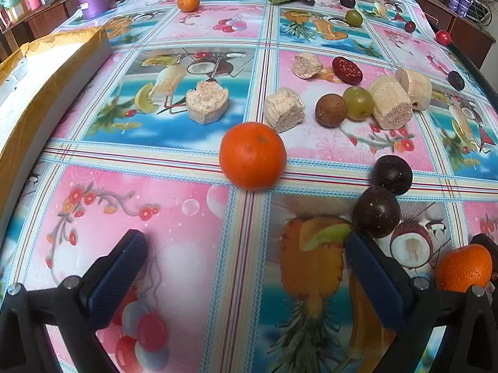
**Camera's view: is leftward or rightward the way to push the larger orange at pixel (252,153) so it ends up touching the brown fruit at pixel (330,111)?**
Rightward

**In the OpenGL convention, where the camera looks down the negative z axis, which object has the more negative z value, the larger orange at pixel (252,153) or the orange-red round fruit at pixel (188,2)?**
The orange-red round fruit

**Were the larger orange at pixel (252,153) and the brown fruit at pixel (330,111) swapped, would the camera then see the larger orange at pixel (252,153) to the right or left of the brown fruit at pixel (330,111)?**
Right

**Consider two claims. First: the orange-red round fruit at pixel (188,2) is farther from the lens than the brown fruit at pixel (330,111). Second: the brown fruit at pixel (330,111) is farther from the lens than the orange-red round fruit at pixel (188,2). Which one is wrong, the first claim or the second claim?**
The second claim

